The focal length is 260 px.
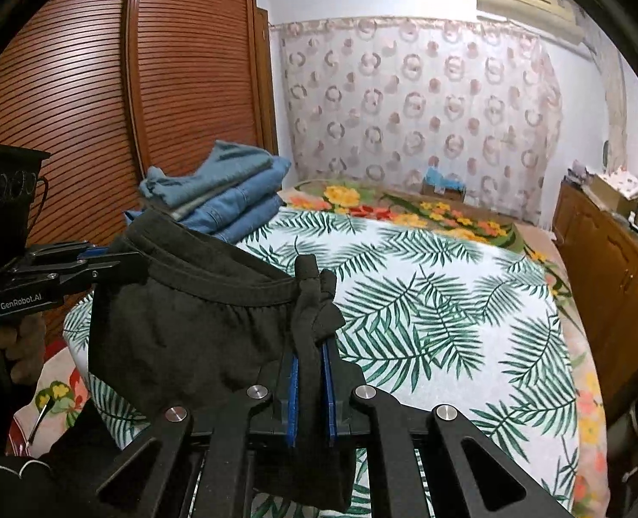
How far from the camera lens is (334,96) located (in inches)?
69.75

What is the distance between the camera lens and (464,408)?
174 mm

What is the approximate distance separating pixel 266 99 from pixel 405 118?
99.8cm

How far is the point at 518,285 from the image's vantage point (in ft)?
0.982

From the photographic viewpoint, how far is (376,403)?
2.84 inches

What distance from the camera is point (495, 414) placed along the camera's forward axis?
0.532 ft

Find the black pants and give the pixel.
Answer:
(192, 325)

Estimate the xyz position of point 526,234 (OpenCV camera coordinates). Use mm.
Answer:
(1012, -141, 1028)

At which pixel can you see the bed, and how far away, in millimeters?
(440, 325), 258 millimeters

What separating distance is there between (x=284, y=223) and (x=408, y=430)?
0.446 m

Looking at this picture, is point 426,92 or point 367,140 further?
point 367,140

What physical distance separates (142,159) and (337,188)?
0.992 m

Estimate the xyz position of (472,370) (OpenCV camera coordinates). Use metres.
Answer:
(0.144, 0.100, 0.205)

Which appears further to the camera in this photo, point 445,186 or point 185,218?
point 445,186

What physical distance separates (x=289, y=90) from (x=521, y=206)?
1.964 meters

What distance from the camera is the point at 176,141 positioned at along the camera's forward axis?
0.796 m

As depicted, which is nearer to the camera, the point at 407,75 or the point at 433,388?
the point at 433,388

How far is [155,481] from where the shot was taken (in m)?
0.037

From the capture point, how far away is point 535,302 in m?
0.269
